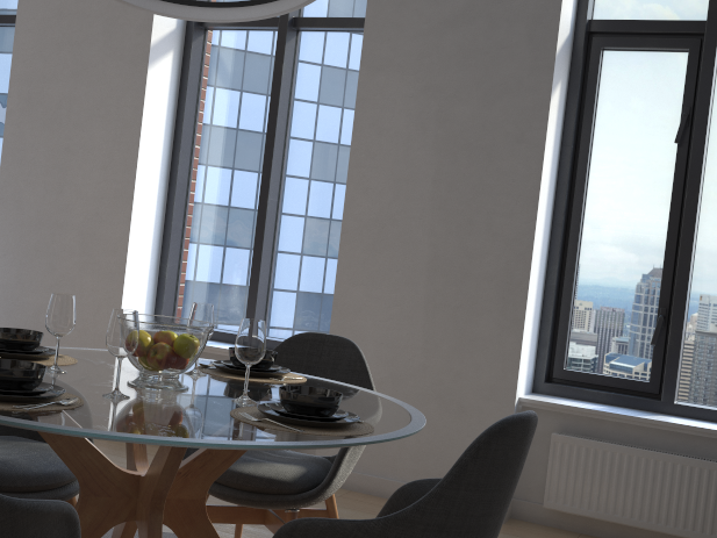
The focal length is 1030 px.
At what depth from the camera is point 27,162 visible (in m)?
6.11

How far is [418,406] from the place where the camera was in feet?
16.8

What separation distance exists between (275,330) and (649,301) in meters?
2.08

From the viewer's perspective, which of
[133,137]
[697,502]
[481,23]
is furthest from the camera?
[133,137]

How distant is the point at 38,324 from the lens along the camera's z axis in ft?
19.8

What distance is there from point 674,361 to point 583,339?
1.55 ft

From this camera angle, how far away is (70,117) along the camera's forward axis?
599cm

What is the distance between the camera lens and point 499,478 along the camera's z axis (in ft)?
7.37

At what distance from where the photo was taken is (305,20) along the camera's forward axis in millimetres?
5878

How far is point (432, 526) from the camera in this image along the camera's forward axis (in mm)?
2156

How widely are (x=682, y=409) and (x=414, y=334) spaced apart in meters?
1.32

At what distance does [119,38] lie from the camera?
5.88 m

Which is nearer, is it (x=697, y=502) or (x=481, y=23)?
(x=697, y=502)

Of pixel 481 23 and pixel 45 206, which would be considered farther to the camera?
pixel 45 206

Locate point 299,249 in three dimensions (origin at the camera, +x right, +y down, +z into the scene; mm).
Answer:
(-343, -114, 5923)

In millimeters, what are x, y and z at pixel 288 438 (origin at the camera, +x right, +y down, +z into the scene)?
(-156, 378, 2292)

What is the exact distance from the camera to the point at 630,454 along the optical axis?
15.7 feet

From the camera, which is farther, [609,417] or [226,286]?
[226,286]

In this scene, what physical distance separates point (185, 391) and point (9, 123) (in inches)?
155

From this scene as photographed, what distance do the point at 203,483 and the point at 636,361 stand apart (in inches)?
116

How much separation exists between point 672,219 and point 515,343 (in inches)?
39.3

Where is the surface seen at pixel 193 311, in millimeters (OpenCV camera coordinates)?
(-505, 131, 3131)

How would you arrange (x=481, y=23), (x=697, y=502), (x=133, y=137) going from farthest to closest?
(x=133, y=137) → (x=481, y=23) → (x=697, y=502)
